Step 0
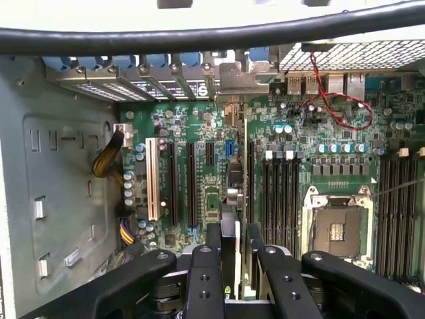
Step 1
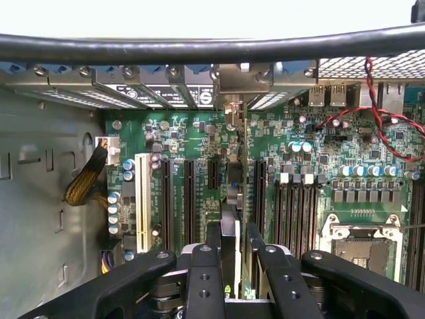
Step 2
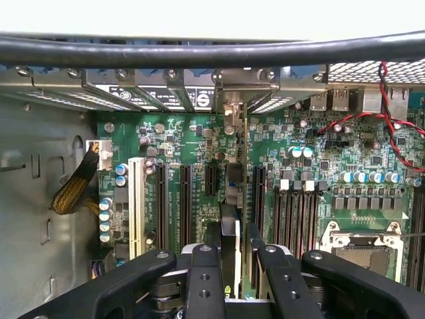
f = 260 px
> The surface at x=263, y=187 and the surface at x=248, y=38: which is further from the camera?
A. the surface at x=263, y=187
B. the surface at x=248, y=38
A
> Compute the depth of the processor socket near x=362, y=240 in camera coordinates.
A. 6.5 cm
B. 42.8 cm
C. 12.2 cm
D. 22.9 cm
D
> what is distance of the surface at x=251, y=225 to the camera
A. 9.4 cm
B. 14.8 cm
B
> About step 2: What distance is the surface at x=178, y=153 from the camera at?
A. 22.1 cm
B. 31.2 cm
A
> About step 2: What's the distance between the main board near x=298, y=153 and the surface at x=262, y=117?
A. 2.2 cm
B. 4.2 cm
B
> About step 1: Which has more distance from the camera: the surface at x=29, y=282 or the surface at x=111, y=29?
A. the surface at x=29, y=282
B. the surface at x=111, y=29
A
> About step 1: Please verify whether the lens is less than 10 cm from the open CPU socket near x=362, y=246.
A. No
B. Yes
A
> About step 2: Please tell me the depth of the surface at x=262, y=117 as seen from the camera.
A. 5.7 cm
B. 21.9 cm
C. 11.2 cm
B
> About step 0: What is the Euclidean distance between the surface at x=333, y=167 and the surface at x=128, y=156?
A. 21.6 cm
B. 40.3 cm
A
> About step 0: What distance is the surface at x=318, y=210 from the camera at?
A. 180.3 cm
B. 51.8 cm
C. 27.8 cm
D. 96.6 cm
C
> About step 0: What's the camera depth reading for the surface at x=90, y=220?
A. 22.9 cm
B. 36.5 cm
A
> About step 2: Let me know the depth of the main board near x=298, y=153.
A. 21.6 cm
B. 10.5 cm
A
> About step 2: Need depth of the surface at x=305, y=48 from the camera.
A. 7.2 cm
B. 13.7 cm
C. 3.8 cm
A
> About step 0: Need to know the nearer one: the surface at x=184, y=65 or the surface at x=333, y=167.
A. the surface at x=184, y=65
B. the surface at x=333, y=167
A
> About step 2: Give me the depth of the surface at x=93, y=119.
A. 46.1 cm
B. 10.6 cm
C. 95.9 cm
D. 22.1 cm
D
